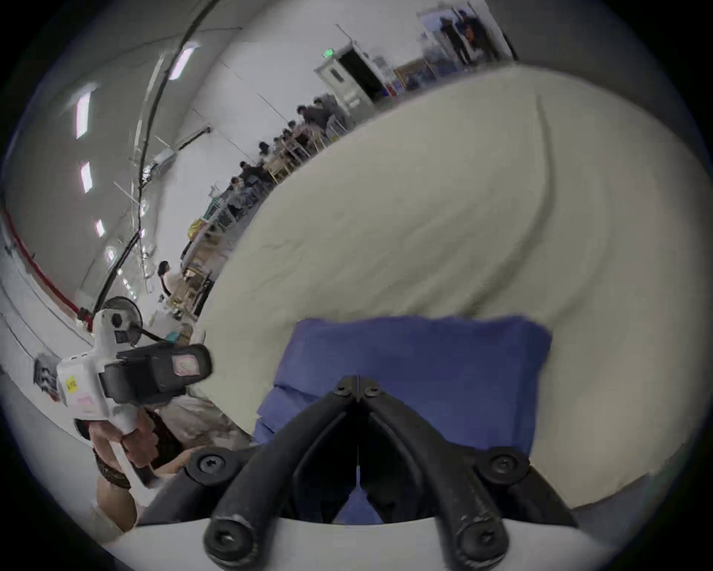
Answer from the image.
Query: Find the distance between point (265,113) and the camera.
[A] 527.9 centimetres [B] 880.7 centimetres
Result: [A] 527.9 centimetres
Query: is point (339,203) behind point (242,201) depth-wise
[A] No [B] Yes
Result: [A] No
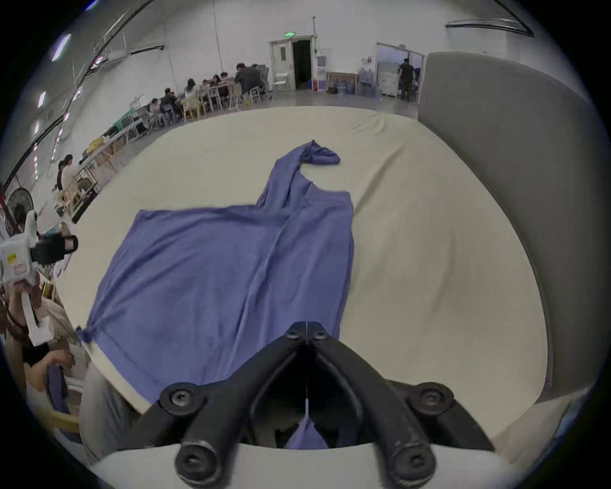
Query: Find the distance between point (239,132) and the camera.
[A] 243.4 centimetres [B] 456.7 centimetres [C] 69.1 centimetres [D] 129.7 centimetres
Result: [C] 69.1 centimetres
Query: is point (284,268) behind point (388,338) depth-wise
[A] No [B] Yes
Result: [B] Yes
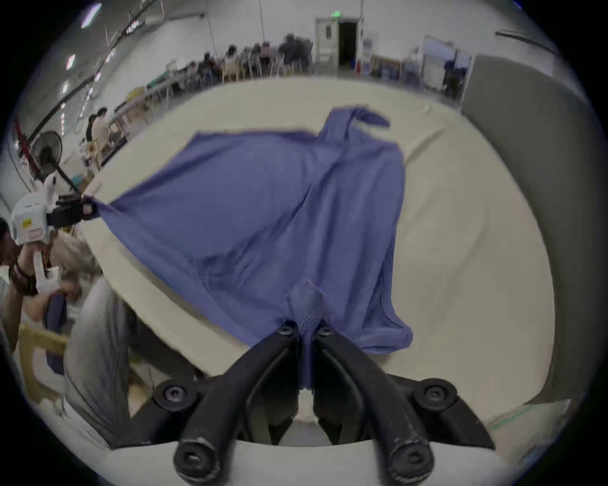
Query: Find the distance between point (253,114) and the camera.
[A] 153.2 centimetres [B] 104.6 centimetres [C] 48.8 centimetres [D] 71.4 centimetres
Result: [C] 48.8 centimetres
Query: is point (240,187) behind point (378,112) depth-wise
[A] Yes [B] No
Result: [B] No
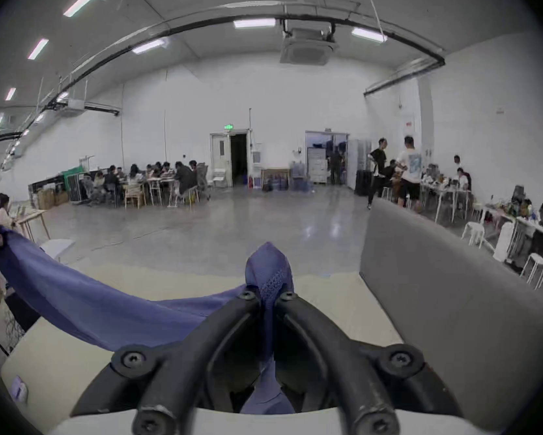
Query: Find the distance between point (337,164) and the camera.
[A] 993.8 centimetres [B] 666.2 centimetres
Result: [B] 666.2 centimetres
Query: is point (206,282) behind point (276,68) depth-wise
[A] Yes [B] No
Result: [B] No
